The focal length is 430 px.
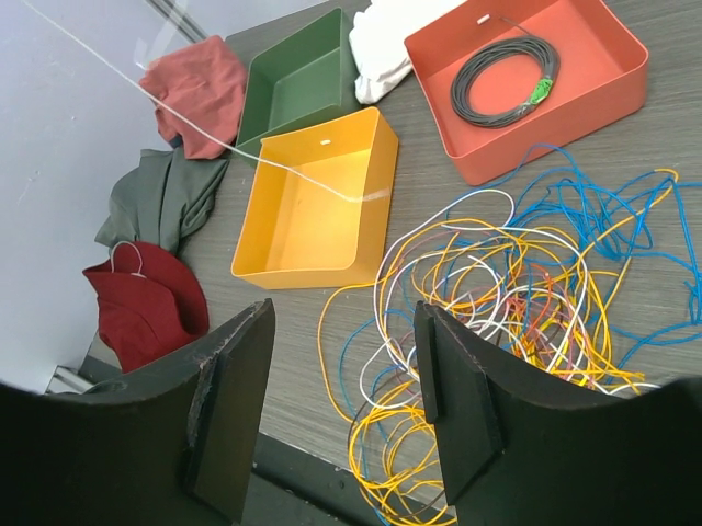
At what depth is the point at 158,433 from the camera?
0.063 m

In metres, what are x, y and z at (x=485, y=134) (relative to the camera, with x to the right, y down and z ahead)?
(0.148, -0.143, 0.476)

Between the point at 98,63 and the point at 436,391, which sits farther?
the point at 98,63

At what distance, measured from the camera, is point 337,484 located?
1.426 feet

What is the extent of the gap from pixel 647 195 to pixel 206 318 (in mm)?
538

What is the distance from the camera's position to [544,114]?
1.248 feet

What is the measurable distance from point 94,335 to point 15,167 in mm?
312

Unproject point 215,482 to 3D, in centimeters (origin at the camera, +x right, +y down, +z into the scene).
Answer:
(-2.9, 4.6, 8.9)

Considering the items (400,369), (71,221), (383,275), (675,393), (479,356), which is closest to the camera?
(675,393)

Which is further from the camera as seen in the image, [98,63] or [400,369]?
[98,63]

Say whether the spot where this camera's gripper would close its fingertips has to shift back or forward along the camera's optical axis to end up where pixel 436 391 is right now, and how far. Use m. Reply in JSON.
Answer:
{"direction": "back", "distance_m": 0.026}

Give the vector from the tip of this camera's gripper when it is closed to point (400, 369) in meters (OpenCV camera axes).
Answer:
(0.051, 0.089, 0.277)

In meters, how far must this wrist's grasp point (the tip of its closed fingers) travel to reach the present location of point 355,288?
0.342

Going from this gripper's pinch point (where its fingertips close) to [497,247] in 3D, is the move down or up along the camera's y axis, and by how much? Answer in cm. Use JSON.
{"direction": "up", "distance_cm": 3.3}

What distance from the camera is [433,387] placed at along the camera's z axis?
125mm

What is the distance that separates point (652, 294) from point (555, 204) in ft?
0.373

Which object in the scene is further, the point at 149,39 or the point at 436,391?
the point at 149,39

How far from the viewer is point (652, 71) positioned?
1.327 ft

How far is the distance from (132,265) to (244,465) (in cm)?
65.8

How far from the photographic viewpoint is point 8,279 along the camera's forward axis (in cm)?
69.8

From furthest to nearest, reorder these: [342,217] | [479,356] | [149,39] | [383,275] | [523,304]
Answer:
[149,39]
[342,217]
[383,275]
[523,304]
[479,356]

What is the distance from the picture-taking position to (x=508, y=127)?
46.2 cm

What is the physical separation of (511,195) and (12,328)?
800mm

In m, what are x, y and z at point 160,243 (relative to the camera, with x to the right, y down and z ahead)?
(-0.304, -0.030, 0.676)

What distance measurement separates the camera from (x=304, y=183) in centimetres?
60.3

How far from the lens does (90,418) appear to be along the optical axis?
0.047m

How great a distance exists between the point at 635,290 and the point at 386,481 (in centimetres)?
27.1
